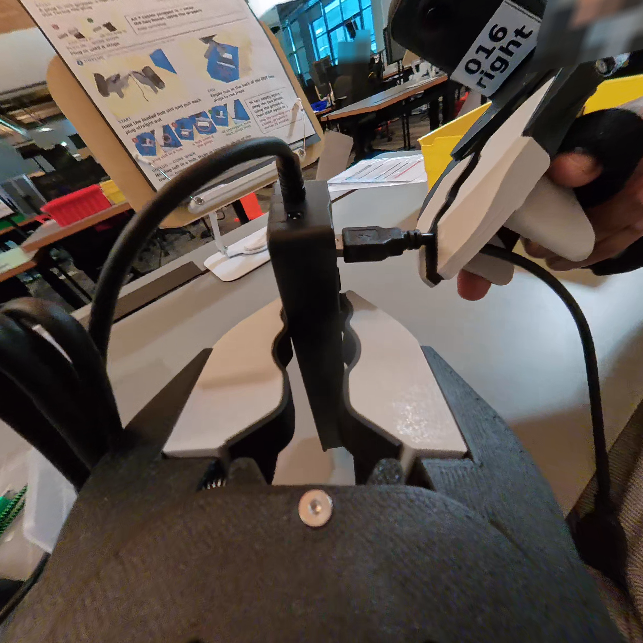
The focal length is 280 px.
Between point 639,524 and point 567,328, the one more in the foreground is point 639,524.
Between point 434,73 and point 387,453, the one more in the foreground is point 387,453.
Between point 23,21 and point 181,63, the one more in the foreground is point 181,63.
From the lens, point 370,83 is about 3215 millimeters away.
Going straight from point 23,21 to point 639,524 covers 7634 millimeters.
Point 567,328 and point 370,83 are 4085 millimeters apart.
